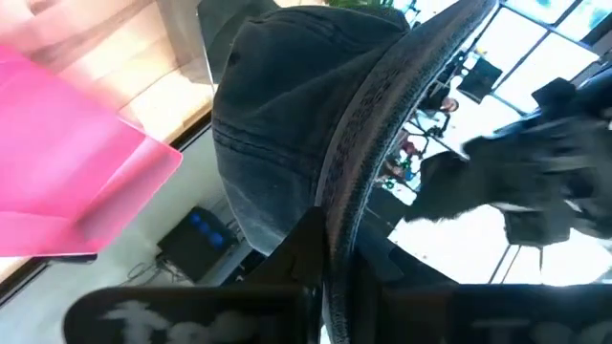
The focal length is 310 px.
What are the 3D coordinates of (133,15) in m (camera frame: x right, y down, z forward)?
(-0.188, -0.172, 0.339)

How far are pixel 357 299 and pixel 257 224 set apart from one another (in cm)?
8.0

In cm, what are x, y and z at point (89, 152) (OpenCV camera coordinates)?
(-28.2, -2.6, 40.6)

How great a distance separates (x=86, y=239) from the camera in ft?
1.475

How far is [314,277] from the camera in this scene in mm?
62

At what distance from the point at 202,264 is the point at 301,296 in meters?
2.835

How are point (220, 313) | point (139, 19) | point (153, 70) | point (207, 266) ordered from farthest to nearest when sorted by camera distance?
point (207, 266)
point (153, 70)
point (139, 19)
point (220, 313)

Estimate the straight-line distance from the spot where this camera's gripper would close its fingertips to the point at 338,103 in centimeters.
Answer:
4.4

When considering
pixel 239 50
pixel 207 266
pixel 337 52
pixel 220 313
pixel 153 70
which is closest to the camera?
pixel 220 313

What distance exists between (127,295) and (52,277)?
2.426 m

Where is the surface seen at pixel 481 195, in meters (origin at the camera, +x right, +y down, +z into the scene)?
(0.140, 0.018, 0.247)

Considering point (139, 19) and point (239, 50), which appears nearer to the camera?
point (239, 50)

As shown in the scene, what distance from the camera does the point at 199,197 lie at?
280.5 centimetres

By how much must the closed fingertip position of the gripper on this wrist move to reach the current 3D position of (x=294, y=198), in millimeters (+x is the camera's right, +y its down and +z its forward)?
(-15, -8, 20)

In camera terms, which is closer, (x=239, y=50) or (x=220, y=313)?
(x=220, y=313)

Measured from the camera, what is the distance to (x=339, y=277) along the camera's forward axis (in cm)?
8.1

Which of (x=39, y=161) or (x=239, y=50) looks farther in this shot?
(x=39, y=161)

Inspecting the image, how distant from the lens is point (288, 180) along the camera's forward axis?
0.423 ft

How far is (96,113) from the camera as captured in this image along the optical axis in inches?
14.88

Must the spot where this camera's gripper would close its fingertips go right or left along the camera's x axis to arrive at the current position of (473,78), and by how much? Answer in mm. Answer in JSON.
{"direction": "right", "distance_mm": 1916}

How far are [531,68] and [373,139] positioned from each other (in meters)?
4.750

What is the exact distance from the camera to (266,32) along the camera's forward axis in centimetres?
14.3

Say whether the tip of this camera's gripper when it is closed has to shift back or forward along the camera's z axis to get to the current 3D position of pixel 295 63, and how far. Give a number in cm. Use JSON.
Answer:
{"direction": "forward", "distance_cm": 2.6}

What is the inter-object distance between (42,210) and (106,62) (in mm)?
218

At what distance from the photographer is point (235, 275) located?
108.64 inches

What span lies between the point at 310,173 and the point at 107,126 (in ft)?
1.277

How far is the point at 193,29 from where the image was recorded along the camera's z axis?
33.0cm
